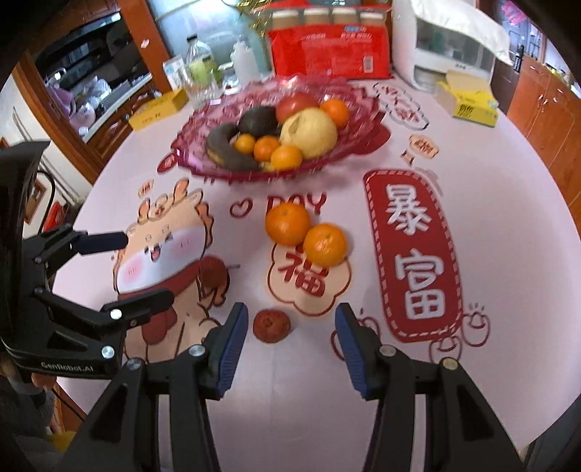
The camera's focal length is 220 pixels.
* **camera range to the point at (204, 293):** 21.8 centimeters
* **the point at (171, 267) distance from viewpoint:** 23.9 centimeters
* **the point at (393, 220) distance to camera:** 22.4 centimeters
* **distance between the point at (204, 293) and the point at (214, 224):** 8.6 centimeters
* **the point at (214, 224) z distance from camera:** 25.7 centimeters
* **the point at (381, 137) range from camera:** 28.9 centimeters
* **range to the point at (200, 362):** 7.3 centimeters
